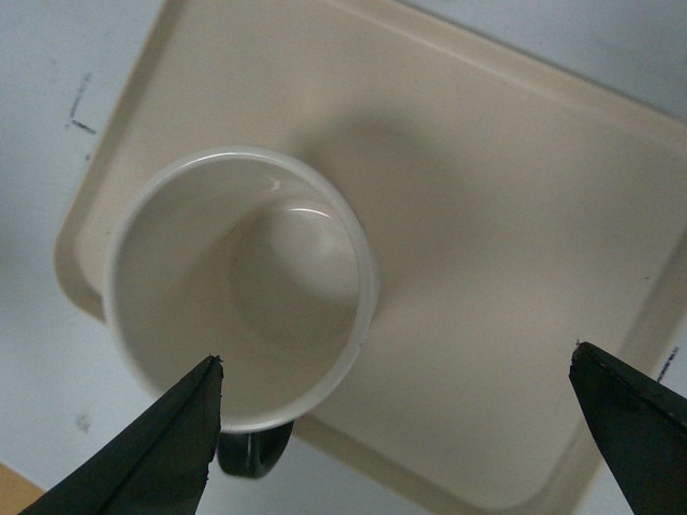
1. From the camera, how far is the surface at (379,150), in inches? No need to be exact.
9 inches.
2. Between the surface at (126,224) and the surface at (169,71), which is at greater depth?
The surface at (169,71).
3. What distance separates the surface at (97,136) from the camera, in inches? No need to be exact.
9 inches.
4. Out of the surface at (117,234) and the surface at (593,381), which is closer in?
The surface at (593,381).
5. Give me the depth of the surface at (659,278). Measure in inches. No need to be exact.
8 inches.
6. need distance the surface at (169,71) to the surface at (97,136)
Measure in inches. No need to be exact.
2 inches.
